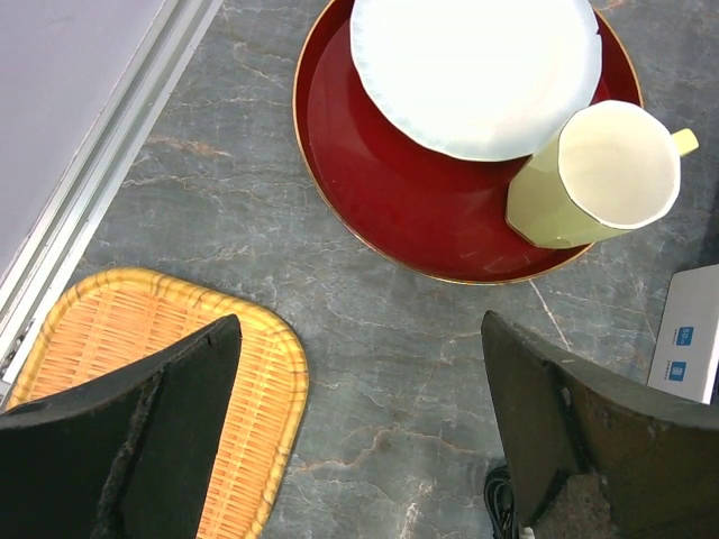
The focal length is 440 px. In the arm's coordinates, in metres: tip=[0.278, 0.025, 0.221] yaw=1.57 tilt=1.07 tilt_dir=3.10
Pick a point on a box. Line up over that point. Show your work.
Box: at (685, 362)
Going straight down, the gripper lands at: (342, 343)
Gap right in the image ≈ 0.267 m
Gap up in the image ≈ -0.016 m
Image right, in the arm's axes = (cos(yaw), sin(yaw)) = (cos(1.57), sin(1.57)) = (0.001, 1.000)
Image up, in the arm's axes = (-sin(yaw), cos(yaw)) = (-1.000, 0.001)
Move = gap right · image right + gap up · image up = 0.267 · (0.001, 1.000) + (-0.016) · (-1.000, 0.001) = (0.016, 0.267) m
Target = tip + move = (0.278, 0.025) + (0.016, 0.267) = (0.294, 0.292) m
Distance to move = √(0.016² + 0.267²) = 0.267 m
Already lined up (within 0.02 m)? 0.267 ≥ 0.02, so no
